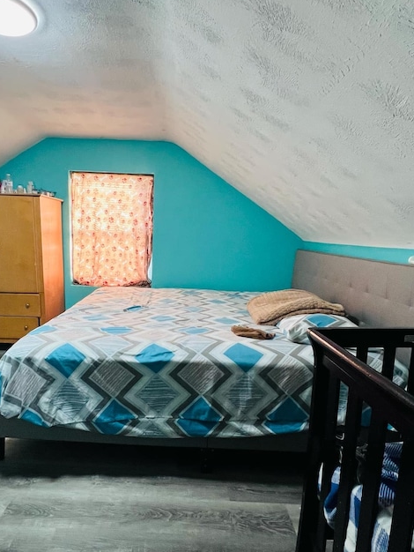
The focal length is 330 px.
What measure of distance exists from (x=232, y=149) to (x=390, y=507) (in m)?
2.31

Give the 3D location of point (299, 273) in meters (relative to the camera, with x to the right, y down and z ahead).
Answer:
(0.94, -0.01, 3.46)

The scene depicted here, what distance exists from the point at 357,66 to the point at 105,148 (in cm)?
302

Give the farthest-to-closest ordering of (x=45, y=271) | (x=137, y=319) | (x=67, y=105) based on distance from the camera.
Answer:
(x=45, y=271)
(x=67, y=105)
(x=137, y=319)

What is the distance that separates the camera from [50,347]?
1.60 metres

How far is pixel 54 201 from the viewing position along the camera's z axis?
3.40m

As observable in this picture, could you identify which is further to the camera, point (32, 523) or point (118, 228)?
point (118, 228)

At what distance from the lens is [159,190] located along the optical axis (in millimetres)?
3649

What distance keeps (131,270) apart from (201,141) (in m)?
1.64

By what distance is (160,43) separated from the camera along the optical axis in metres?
1.76

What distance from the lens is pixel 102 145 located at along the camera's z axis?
11.7 feet

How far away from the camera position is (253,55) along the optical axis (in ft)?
4.46

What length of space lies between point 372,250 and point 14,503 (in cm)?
249

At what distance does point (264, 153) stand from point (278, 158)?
13 cm

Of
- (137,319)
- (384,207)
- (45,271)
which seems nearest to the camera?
(384,207)

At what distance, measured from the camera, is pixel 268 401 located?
63.6 inches

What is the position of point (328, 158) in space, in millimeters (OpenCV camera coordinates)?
(583, -571, 1697)

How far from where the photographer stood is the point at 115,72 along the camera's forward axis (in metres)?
2.15

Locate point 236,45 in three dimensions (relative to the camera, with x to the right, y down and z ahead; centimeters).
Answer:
(11, -91, 137)

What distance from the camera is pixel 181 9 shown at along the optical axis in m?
1.38

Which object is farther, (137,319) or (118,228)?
(118,228)

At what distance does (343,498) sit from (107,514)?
3.34 ft

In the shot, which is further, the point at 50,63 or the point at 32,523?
the point at 50,63
